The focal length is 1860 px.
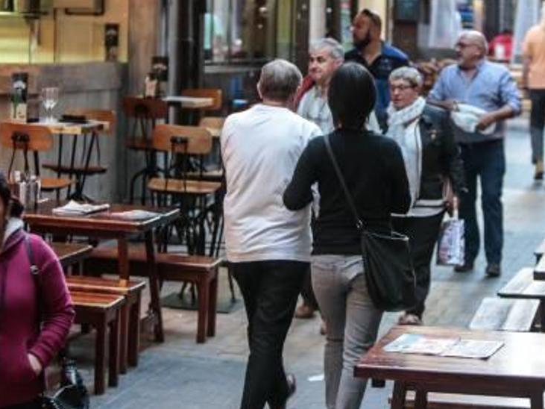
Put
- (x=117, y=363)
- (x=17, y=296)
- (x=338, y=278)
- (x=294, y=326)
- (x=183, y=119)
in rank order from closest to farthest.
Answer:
(x=17, y=296) < (x=338, y=278) < (x=117, y=363) < (x=294, y=326) < (x=183, y=119)

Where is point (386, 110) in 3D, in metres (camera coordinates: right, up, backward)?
(0.73, 0.60, -11.90)

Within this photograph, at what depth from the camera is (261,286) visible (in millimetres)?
8537

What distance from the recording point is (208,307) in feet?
38.0

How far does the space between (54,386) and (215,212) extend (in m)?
4.18

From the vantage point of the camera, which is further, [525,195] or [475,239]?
[525,195]

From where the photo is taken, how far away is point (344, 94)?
26.8 feet

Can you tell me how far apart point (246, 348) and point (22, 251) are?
484cm

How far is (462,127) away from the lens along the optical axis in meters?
13.7

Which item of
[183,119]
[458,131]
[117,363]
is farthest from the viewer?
[183,119]

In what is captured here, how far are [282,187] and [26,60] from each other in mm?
9726

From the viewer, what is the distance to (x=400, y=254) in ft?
26.9

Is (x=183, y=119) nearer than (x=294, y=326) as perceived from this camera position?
No

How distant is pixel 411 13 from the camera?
78.3ft

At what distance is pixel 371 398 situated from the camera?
32.7ft

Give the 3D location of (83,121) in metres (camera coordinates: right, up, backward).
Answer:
(-1.48, 0.65, -14.64)

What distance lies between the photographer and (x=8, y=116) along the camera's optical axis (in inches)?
608

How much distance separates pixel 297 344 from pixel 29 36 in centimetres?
746

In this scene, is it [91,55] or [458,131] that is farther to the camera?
[91,55]

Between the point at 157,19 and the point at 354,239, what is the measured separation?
984cm

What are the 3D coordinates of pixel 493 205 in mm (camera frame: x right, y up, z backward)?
(1715, -9, -14413)

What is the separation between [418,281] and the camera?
36.8 ft

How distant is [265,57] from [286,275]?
12.7m
